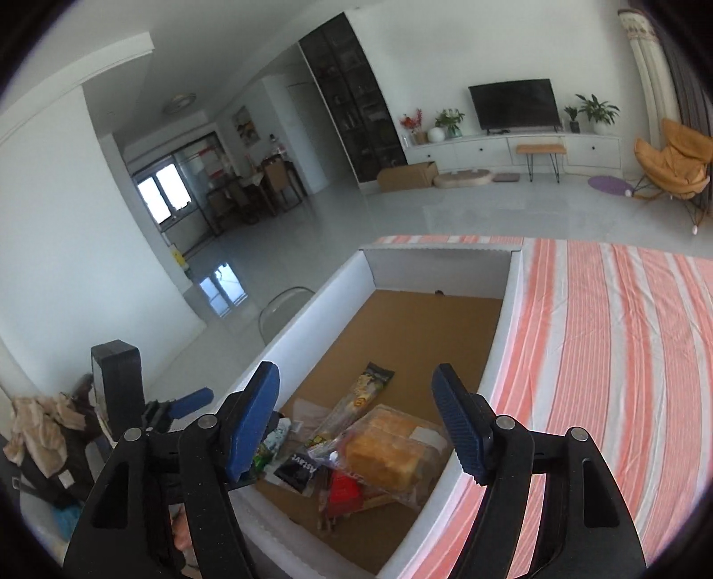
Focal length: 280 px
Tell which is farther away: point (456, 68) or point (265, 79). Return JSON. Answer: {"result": "point (265, 79)"}
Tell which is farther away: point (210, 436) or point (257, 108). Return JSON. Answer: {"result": "point (257, 108)"}
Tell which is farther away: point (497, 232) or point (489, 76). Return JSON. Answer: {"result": "point (489, 76)"}
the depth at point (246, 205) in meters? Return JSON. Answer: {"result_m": 4.08}
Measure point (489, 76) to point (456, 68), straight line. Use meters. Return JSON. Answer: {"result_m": 0.34}
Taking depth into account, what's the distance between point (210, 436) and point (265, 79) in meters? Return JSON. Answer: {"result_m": 4.59}
